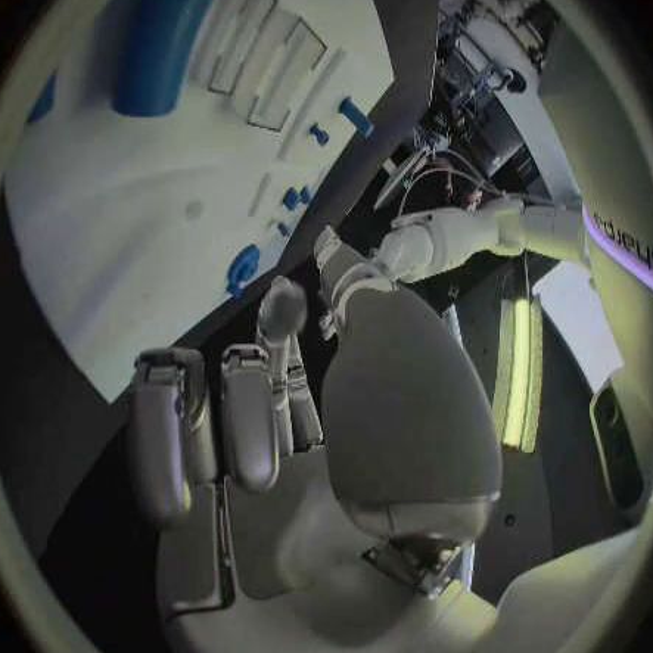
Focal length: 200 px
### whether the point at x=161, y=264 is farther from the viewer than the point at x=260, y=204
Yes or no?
No.

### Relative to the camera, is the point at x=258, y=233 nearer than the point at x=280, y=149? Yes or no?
No.

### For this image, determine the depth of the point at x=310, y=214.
40.7 cm.

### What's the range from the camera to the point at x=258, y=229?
25.7 cm.

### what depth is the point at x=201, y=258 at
18.6 cm.

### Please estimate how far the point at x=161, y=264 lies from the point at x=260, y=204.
12.6 cm.

